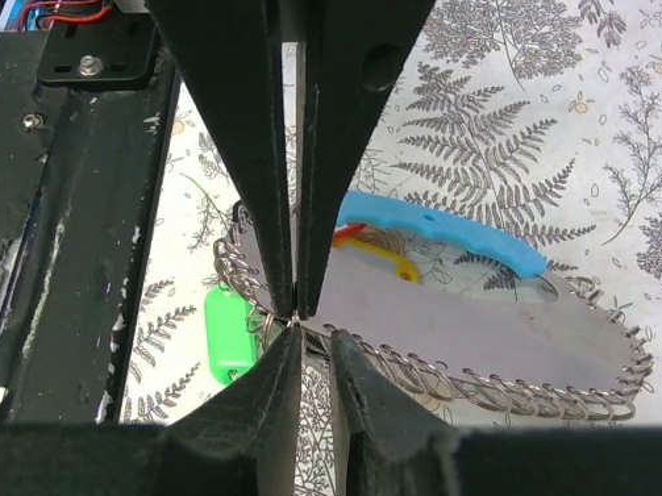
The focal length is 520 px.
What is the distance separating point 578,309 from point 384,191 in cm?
11.2

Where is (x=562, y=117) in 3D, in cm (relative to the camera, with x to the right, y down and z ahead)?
(13.4, -7.5, 30.5)

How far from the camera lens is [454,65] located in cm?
32.6

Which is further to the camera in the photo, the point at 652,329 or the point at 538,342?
the point at 652,329

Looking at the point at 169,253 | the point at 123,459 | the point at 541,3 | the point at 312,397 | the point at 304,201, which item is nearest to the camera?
the point at 123,459

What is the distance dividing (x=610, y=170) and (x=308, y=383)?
20.1 cm

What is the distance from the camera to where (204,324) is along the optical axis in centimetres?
24.6

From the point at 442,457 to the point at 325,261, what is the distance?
10.1 centimetres

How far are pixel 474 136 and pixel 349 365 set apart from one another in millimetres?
222

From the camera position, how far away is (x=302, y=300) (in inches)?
5.59

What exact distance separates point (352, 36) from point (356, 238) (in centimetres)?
17.9

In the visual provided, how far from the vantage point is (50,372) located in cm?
23.4

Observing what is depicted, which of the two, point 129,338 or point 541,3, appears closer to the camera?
point 129,338

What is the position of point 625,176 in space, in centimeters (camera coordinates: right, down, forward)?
(16.0, -3.8, 28.5)

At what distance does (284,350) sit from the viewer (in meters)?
0.12

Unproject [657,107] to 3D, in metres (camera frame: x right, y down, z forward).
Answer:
(0.190, -0.082, 0.308)

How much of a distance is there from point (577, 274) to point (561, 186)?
0.05 m

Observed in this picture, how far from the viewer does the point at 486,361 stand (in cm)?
18.4

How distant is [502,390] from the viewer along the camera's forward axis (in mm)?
180

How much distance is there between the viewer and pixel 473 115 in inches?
12.08

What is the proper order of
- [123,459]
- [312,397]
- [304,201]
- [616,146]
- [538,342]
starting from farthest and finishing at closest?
[616,146]
[312,397]
[538,342]
[304,201]
[123,459]

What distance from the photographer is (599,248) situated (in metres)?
0.26
